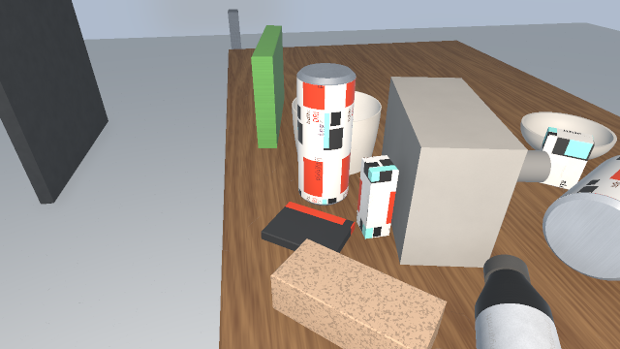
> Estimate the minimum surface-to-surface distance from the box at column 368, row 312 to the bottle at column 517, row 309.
2.1 cm
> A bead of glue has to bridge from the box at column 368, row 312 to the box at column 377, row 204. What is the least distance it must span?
6.1 cm
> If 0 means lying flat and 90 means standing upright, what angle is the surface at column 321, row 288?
0°
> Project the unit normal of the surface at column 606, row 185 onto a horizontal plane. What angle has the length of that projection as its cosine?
74°
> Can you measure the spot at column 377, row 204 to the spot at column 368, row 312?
11.1 cm
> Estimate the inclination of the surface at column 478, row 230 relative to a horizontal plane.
90°
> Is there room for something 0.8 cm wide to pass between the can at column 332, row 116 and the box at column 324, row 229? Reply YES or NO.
YES
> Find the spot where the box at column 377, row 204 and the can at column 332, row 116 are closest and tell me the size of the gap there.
3.1 cm
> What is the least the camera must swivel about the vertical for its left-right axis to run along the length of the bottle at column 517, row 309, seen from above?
72°
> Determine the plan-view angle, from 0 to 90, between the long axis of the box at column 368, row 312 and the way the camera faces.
57°
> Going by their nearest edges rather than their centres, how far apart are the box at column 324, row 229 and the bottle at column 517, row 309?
11.1 cm
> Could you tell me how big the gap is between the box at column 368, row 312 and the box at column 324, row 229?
1.4 cm
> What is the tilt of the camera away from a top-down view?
58°
